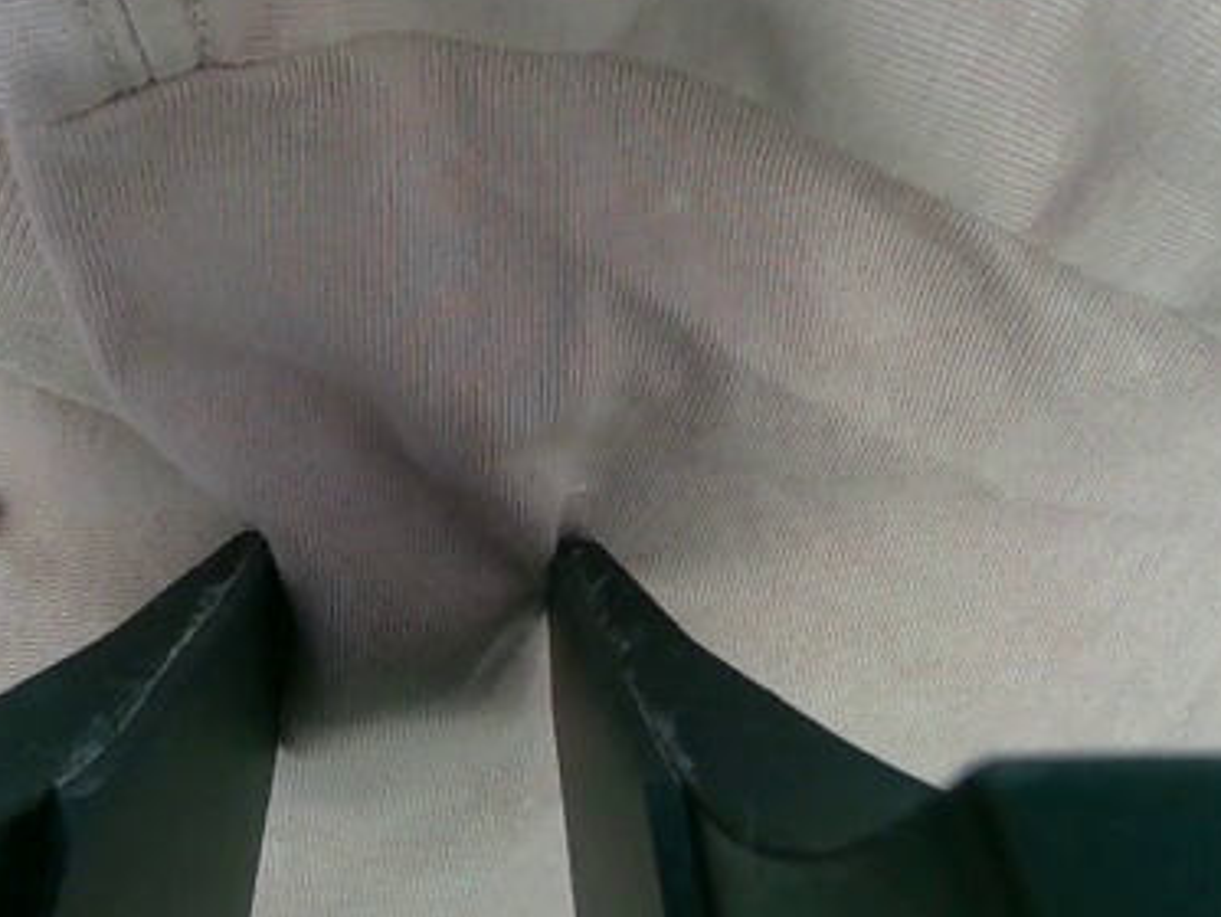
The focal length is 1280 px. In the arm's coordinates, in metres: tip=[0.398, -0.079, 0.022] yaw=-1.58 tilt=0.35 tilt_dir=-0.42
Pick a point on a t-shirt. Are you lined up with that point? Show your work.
T-shirt: pixel (584, 168)
Where the gripper would land: (421, 563)
Gap right in the picture: about 0.018 m
Gap up in the picture: about 0.046 m
Picture right, in the arm's axes = (cos(yaw), sin(yaw)) = (cos(-1.58), sin(-1.58)) = (-0.009, -1.000)
Picture up, in the arm's axes = (-sin(yaw), cos(yaw)) = (1.000, -0.009)
Move = gap right * picture right + gap up * picture up = 0.018 * (-0.009, -1.000) + 0.046 * (1.000, -0.009) = (0.046, -0.018) m
Goal = tip + move = (0.398, -0.079) + (0.046, -0.018) = (0.444, -0.097) m
Length of the move = sqrt(0.046^2 + (-0.018)^2) = 0.049 m
Lined up (within 0.02 m)? 0.049 >= 0.02, so no
